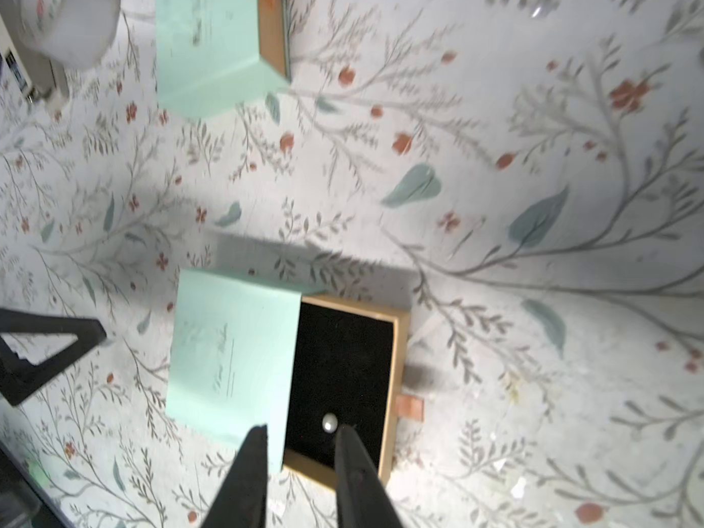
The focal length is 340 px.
range to point (471, 302) (centimetres): 18.6
straight-line distance point (460, 190) to point (464, 197) (centimetres): 0.4
point (152, 52) z distance from camera (centimetres): 27.2
camera range to point (160, 342) (centimetres): 26.3
depth reading for point (125, 203) (centimetres): 28.1
point (87, 303) depth value (centimetres): 29.9
point (464, 197) depth (centimetres): 18.7
estimated 3D distance, point (471, 302) to point (87, 303) (centimetres): 33.7
